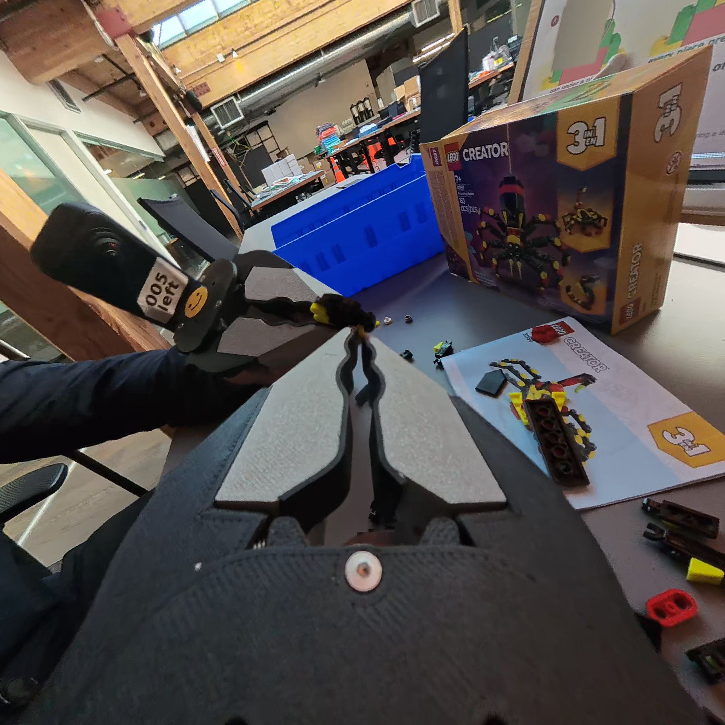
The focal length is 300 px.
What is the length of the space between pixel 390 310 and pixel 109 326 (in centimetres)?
93.4

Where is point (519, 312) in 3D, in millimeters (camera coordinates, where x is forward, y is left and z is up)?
(269, -139, 45)

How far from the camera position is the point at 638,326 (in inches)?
8.24

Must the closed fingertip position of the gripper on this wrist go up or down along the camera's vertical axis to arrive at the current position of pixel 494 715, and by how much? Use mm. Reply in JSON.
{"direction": "down", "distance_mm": 57}

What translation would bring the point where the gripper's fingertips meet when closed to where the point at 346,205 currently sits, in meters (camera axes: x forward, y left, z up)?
(0.388, 0.029, 0.265)

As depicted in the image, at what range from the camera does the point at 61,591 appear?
0.365 metres

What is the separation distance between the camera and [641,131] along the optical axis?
143mm

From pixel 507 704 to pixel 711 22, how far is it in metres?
0.327

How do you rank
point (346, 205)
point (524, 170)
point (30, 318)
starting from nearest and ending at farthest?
1. point (524, 170)
2. point (346, 205)
3. point (30, 318)

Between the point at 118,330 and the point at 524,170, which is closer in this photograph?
the point at 524,170

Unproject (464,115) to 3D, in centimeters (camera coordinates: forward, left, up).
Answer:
(118.6, -39.8, 96.2)

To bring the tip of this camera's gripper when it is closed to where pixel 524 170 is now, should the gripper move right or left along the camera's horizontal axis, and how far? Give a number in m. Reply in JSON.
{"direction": "right", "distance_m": 0.108}

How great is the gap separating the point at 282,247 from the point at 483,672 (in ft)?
1.291

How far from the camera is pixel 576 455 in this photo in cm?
15.6

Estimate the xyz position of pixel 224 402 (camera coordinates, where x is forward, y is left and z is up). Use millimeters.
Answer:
(329, 150, -43)

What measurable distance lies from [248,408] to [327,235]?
33.2 cm

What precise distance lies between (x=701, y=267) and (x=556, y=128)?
168 mm

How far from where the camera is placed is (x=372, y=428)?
0.285 ft

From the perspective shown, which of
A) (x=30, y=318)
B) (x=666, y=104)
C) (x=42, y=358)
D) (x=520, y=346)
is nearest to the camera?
(x=666, y=104)

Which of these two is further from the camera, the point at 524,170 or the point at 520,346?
the point at 520,346

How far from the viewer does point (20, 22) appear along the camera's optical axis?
3185 millimetres

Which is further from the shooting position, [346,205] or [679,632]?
[346,205]

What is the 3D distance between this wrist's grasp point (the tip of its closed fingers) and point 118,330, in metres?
1.046

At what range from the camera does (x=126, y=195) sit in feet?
15.360

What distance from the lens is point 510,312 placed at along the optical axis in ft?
0.897

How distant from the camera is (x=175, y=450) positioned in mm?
321
